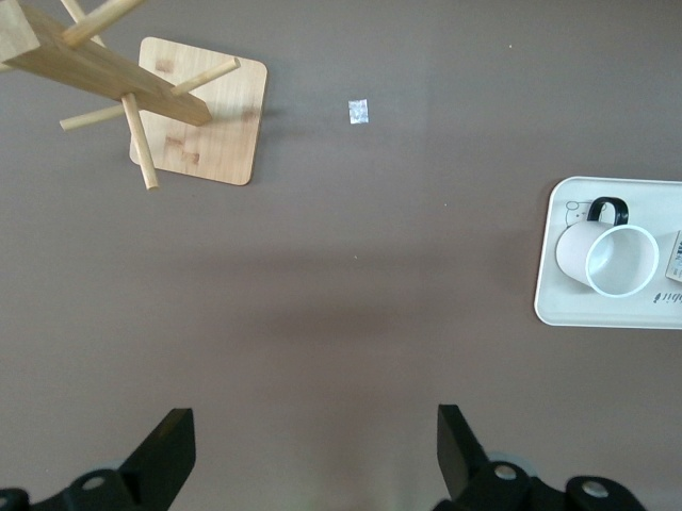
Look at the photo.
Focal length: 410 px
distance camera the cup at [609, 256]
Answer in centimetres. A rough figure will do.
60 centimetres
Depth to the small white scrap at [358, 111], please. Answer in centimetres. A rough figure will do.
55 centimetres
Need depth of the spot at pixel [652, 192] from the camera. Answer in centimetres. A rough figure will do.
58 centimetres
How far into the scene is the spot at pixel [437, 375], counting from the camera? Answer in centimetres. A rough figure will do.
63 centimetres
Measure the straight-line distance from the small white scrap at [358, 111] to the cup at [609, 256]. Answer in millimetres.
421 millimetres
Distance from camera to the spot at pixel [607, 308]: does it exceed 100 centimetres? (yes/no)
No
